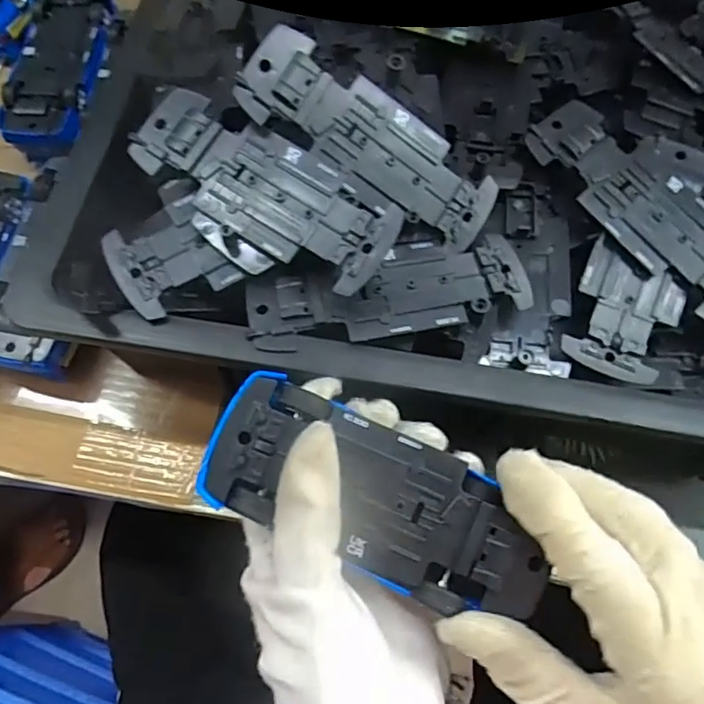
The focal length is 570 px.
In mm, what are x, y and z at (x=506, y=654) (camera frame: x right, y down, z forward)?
(52, 102, 191)

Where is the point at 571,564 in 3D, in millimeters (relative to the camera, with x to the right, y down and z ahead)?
(71, 69, 184)

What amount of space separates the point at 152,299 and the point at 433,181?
0.14m

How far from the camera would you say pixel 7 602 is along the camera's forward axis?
0.89 m

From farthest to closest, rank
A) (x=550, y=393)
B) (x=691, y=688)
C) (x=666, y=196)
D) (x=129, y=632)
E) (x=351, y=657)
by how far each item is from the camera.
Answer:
(x=129, y=632)
(x=666, y=196)
(x=550, y=393)
(x=351, y=657)
(x=691, y=688)

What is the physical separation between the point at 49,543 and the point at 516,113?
96.7 centimetres

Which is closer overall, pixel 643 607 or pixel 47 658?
pixel 643 607

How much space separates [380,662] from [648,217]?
0.23 metres

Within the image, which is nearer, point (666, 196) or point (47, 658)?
point (666, 196)

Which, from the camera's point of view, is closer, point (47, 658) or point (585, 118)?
point (585, 118)

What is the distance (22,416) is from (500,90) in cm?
32.9

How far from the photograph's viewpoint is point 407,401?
33.7cm

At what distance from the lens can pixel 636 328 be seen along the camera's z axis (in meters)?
0.27

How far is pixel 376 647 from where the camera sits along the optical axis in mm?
196

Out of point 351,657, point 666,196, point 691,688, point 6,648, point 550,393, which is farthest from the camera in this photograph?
point 6,648

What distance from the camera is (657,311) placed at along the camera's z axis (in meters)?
0.27

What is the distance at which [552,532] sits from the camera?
7.43 inches

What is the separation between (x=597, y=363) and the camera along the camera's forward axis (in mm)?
267

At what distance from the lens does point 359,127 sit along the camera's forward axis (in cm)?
26.0

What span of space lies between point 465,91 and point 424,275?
0.410ft

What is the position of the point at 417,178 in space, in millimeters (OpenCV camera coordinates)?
(31, -82, 268)

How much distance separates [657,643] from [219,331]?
0.19 meters

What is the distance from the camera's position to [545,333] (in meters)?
0.27
